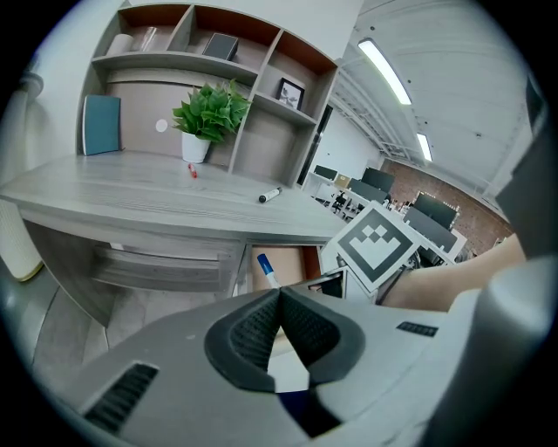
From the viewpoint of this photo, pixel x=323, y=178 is 297.0 cm away.
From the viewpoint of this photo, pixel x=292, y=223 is 23.8 cm away.
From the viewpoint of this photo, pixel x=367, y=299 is 9.2 cm away.
